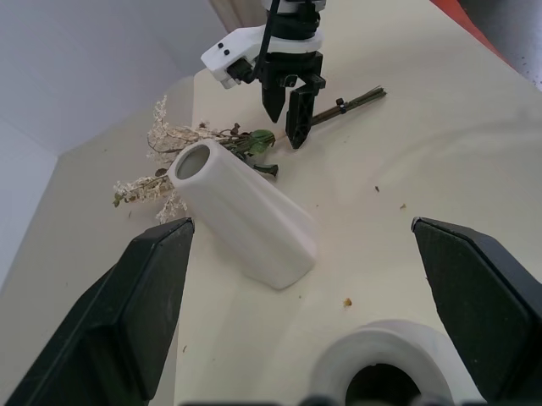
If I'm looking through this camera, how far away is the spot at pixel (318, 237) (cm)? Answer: 32.4
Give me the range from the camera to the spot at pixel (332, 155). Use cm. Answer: 37.8
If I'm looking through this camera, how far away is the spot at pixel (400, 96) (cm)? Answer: 37.5
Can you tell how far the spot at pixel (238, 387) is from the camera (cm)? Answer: 28.1
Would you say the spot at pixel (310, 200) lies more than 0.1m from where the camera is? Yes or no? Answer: Yes.
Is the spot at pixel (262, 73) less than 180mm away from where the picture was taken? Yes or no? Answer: No.
